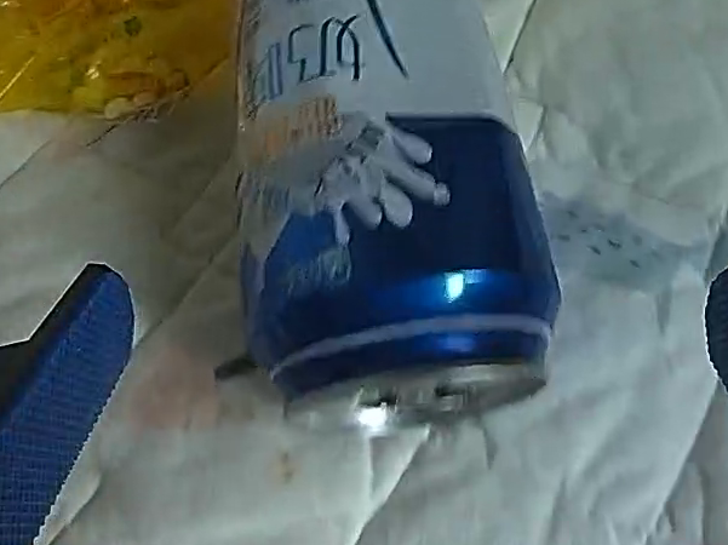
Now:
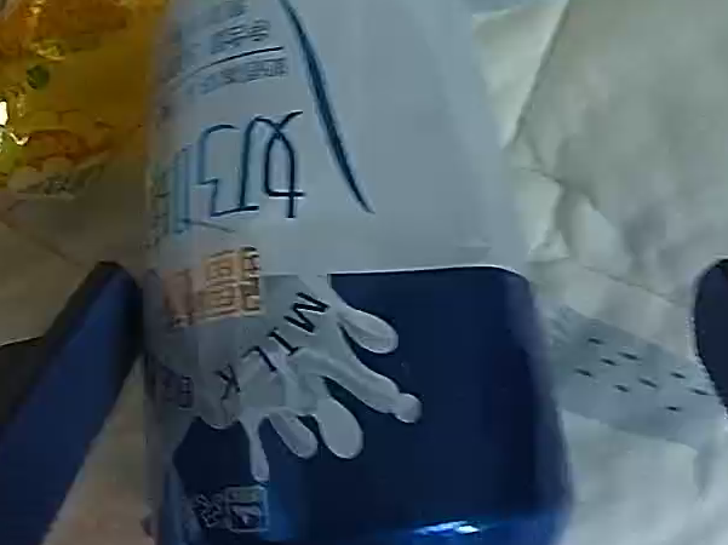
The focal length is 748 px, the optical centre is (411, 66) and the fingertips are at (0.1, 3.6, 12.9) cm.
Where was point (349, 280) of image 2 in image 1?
[398, 118]
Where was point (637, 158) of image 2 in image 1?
[599, 74]
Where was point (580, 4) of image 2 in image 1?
out of view
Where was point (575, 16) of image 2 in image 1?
out of view
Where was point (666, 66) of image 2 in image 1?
[620, 13]
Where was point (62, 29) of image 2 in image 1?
out of view
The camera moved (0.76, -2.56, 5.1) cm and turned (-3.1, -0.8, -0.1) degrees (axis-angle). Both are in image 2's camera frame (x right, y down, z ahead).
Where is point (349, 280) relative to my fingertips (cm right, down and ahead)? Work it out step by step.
Match in image 1: (398, 118)
Lens distortion: small
Without the rotation = (398, 118) rotated by (3.1, 0.8, 0.1) degrees = (408, 77)
Shift in y = 77 - 280 = -203 px
Pixels from centre = 77 - 66 = 11 px
Depth = (focal length * move down - pixels from centre * move ahead) / shift = (748 * (-2.56) - 11 * 5.1) / (-203) = (-1914.88 - 56.1) / (-203) = -1970.98 / (-203) = 9.7 cm
Right of the camera = (x - centre x) * depth / focal length = (349 - 411) * 9.7 / 748 = -0.8 cm
Down from the camera = (y - centre y) * depth / focal length = (280 - 66) * 9.7 / 748 = 2.8 cm
Offset = (right, down, depth) - fingertips = (-0.8, 2.8, 9.7) - (0.1, 3.6, 12.9) = (-0.9, -0.8, -3.2) cm
Between the fingers? maybe
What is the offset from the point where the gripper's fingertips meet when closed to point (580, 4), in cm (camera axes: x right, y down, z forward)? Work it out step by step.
Match in image 1: out of view, so can't triangulate
Estimated depth ~ 16.3 cm
Right of the camera = (x - centre x) * depth / focal length = (580 - 411) * 16.3 / 748 = 3.7 cm
Down from the camera = (y - centre y) * depth / focal length = (4 - 66) * 16.3 / 748 = -1.4 cm
Offset = (right, down, depth) - fingertips = (3.7, -1.4, 16.3) - (0.1, 3.6, 12.9) = (3.6, -5.0, 3.4) cm
Between the fingers? no
